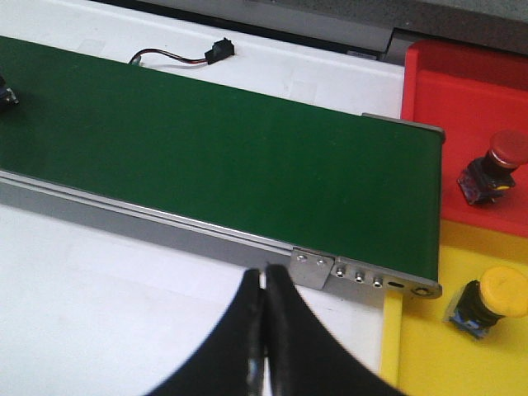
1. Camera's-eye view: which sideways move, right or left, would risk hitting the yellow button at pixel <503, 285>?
right
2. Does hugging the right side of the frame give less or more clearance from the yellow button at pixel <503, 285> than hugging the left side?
less
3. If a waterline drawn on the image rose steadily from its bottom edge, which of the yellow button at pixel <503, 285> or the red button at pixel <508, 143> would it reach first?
the yellow button
